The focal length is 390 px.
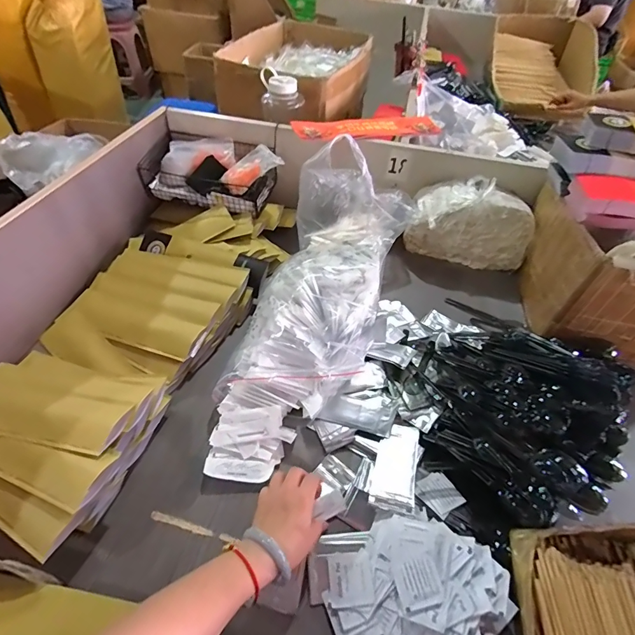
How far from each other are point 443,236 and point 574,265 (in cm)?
26.3

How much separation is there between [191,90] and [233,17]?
518 millimetres

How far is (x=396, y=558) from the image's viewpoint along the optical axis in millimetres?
458

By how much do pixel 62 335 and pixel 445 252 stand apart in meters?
0.792

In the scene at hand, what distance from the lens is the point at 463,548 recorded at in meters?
0.463

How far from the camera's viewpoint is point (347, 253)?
0.714 m

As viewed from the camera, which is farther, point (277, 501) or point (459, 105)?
point (459, 105)

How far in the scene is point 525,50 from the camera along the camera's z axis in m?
1.638

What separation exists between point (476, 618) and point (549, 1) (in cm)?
231.9

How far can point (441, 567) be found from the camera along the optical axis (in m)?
0.450

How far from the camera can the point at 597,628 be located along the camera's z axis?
39.6 centimetres

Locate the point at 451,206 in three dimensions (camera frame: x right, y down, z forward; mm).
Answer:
(280, -232, 809)

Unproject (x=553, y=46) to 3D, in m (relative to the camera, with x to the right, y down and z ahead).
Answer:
(1.045, -1.200, 1.712)

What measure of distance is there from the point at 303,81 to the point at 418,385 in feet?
2.534

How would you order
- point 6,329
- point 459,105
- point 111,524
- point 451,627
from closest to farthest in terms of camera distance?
point 451,627
point 111,524
point 6,329
point 459,105

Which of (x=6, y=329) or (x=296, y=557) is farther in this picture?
(x=6, y=329)

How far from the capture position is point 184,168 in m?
0.868

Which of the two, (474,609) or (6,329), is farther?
(6,329)

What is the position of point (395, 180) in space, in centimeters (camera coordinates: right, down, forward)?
(18.1, -31.8, 89.9)

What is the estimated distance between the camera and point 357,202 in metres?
0.823

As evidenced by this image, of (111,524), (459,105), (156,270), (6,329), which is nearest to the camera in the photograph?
(111,524)

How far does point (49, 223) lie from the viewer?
0.633m

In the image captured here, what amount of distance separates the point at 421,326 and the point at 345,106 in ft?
2.454
